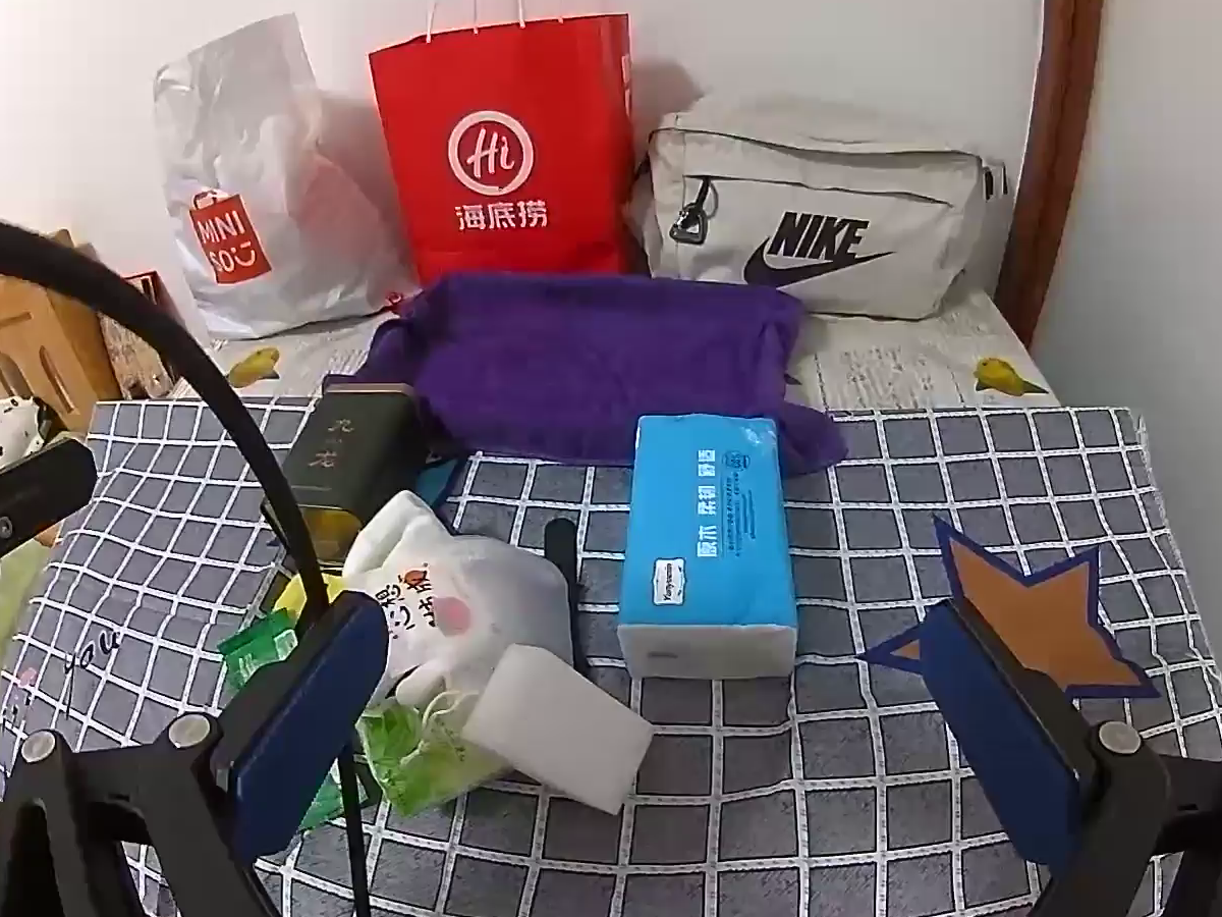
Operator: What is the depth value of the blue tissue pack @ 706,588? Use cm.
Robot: 29.7 centimeters.
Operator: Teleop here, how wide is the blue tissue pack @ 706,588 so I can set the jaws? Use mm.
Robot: 84 millimeters.
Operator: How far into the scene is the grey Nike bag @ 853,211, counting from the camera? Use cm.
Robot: 54.1 centimeters.
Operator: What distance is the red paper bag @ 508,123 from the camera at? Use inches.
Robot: 20.3 inches.
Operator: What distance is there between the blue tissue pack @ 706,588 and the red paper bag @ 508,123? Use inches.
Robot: 17.4 inches.
